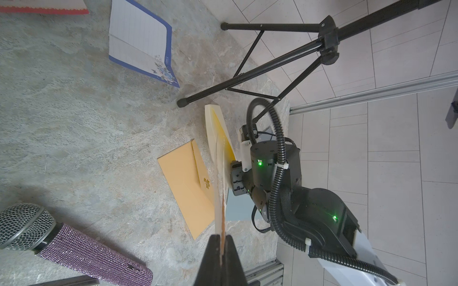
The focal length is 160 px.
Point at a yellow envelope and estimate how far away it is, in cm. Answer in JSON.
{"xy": [182, 164], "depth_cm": 38.5}
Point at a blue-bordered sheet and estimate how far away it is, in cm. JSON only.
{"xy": [140, 33], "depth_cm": 32.1}
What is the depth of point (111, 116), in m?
0.288
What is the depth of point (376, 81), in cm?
59.6
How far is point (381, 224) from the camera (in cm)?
56.8
